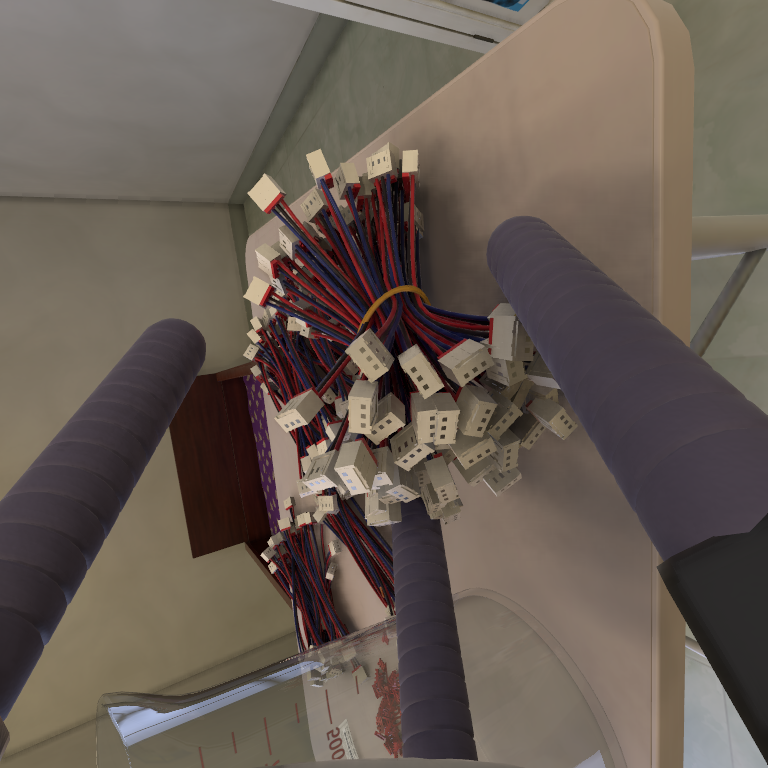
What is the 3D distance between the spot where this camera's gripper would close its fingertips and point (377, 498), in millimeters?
40

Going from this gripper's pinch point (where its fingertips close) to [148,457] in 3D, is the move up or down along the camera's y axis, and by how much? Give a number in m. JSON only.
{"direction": "down", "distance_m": 0.019}

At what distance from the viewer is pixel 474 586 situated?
21.2cm

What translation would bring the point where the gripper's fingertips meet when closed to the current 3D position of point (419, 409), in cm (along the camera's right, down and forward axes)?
(1.3, 1.0, -3.0)

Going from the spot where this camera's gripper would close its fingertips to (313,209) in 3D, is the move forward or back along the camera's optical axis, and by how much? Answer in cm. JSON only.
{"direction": "forward", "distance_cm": 4.2}

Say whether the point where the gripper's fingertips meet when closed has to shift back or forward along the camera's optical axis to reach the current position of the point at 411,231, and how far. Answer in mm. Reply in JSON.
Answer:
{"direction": "forward", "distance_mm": 24}

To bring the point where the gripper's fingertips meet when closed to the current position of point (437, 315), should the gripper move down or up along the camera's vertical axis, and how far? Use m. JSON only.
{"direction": "up", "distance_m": 0.018}

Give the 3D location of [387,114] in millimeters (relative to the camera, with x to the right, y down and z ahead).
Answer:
(10, -754, 1279)

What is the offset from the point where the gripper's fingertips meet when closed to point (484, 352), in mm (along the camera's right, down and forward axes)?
(28, -3, -33)

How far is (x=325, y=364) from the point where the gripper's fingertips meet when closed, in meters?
0.119

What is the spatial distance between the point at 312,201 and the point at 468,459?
0.124 meters

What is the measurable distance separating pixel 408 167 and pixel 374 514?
123 mm

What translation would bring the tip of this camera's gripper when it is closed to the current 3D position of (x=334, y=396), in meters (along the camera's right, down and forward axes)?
(-0.023, 0.011, 0.113)

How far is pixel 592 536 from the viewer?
0.150m

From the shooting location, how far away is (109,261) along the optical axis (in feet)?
7.670

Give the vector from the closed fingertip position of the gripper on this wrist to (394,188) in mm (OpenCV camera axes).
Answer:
(9, -75, 45)

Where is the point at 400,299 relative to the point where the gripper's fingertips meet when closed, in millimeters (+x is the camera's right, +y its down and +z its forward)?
(10, -25, 16)

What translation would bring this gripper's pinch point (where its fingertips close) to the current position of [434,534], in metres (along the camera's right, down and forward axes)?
(0.021, 0.052, 0.005)

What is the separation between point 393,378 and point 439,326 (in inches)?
0.87

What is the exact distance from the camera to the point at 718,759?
0.757 m
